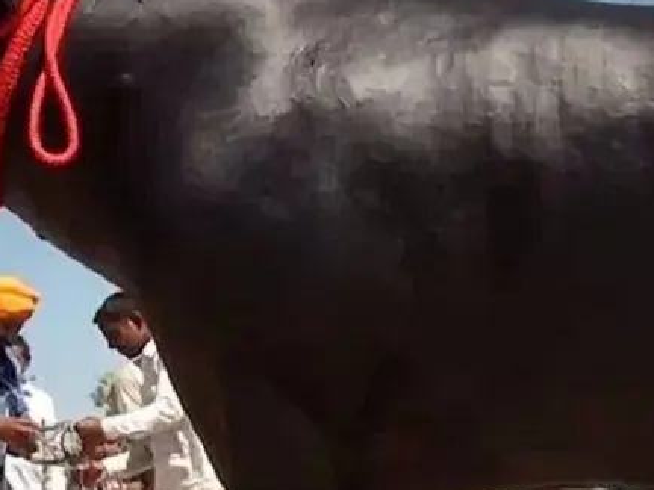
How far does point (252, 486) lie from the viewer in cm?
284

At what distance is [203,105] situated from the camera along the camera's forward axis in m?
3.01

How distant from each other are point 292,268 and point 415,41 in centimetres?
54

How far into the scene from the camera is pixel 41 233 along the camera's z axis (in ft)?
10.6

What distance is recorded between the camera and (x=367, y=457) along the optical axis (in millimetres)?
2943

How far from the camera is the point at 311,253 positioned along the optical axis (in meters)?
2.86

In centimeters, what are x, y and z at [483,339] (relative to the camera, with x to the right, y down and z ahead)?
(28, 17, 291)

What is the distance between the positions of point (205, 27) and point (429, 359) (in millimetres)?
749

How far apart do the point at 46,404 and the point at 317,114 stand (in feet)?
25.0

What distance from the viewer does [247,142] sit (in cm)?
294

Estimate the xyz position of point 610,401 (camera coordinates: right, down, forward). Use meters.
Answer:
(0.51, 0.28, 2.93)

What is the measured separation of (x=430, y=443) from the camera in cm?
296

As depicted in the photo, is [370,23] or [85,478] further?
[85,478]

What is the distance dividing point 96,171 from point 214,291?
1.25 ft

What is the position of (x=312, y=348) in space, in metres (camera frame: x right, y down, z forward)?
(-0.02, 0.18, 2.84)

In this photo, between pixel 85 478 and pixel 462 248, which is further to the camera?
pixel 85 478

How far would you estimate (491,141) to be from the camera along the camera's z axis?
2975 millimetres

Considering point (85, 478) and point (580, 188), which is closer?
point (580, 188)

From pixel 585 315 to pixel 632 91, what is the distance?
43cm

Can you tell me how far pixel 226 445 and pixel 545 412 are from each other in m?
0.57

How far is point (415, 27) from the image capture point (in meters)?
3.14
